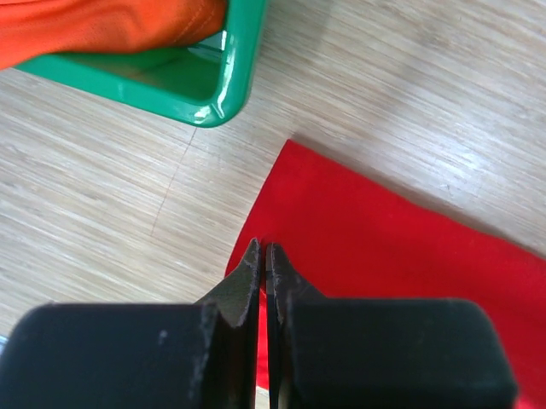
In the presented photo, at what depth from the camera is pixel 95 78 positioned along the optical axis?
0.453 ft

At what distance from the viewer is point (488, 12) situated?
0.498ft

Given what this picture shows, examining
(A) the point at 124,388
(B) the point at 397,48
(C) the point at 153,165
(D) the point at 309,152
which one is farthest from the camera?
(C) the point at 153,165

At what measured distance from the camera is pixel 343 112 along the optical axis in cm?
18.5

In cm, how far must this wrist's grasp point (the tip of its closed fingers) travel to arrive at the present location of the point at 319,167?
7.4

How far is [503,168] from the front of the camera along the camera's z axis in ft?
0.60

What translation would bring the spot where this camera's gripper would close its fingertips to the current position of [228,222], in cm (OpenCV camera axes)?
(-2.9, -0.7, 8.7)

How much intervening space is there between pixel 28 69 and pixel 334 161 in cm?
15.6

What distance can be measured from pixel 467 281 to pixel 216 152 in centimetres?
18.2

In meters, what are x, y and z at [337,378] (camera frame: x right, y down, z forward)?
(0.006, 0.015, 0.030)

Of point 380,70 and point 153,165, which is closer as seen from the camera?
point 380,70

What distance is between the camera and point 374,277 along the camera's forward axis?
0.23 m

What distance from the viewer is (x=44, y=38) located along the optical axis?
135mm

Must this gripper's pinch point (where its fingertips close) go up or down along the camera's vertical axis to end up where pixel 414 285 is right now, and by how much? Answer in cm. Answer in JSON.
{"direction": "down", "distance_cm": 3.4}

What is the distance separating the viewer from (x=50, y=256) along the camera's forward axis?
0.29 metres

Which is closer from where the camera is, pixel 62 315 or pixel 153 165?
pixel 62 315

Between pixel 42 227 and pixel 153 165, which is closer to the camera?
pixel 153 165

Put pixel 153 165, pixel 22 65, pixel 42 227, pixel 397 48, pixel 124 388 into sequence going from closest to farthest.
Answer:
pixel 124 388, pixel 22 65, pixel 397 48, pixel 153 165, pixel 42 227

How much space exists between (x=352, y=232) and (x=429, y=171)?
0.06 meters

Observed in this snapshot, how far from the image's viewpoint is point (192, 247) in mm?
254

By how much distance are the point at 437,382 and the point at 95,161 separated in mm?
252

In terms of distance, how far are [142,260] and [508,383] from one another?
0.900 ft

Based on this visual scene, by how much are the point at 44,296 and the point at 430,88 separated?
369 millimetres

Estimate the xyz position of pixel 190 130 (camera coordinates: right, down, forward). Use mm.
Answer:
(-52, -47, 208)

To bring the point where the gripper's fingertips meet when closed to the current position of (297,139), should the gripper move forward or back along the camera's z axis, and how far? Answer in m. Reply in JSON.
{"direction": "forward", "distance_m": 0.048}

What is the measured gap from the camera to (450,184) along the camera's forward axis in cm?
19.3

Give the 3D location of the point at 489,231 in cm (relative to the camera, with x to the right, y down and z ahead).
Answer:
(13.1, 1.5, 20.2)
